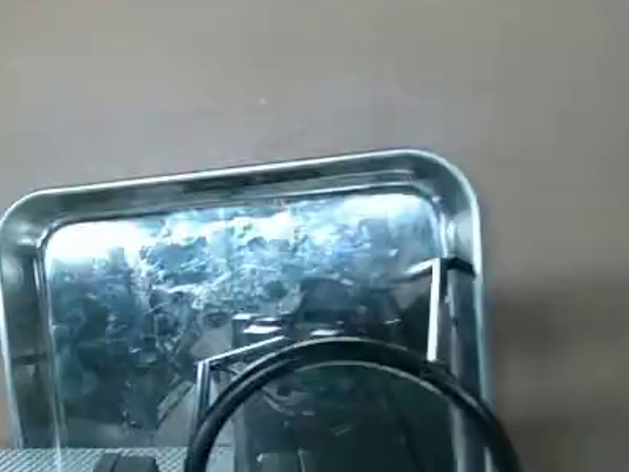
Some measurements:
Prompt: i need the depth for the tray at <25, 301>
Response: approximately 0.264 m

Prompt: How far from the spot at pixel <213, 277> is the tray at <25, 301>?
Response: approximately 0.088 m

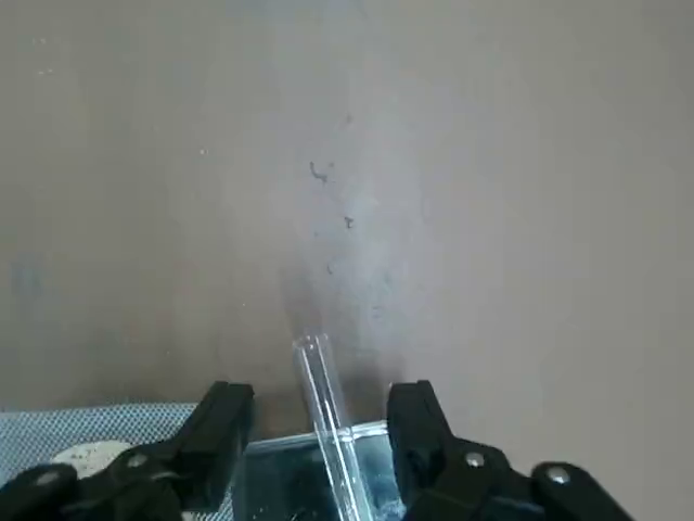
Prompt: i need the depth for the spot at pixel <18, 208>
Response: approximately 0.241 m

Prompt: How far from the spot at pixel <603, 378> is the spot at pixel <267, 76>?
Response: approximately 0.272 m

